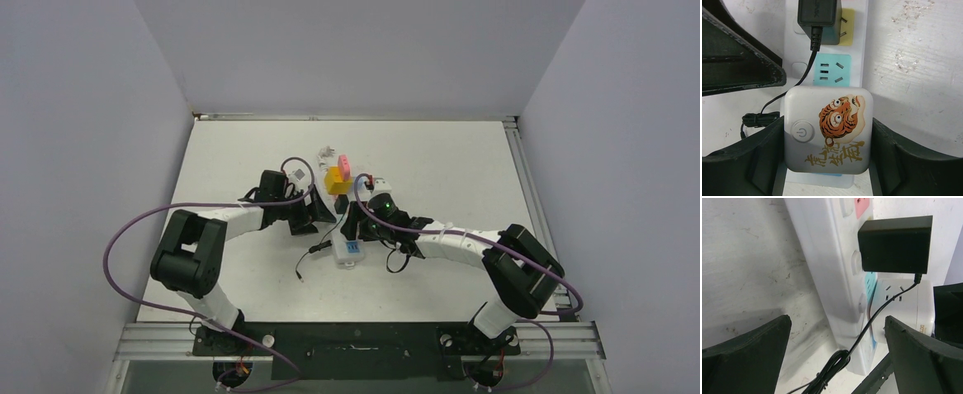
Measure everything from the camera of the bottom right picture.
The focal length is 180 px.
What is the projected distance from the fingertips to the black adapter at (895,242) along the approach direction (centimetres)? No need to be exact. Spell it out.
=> Two centimetres.
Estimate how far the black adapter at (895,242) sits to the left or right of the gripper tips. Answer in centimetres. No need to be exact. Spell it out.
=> Four centimetres to the right.
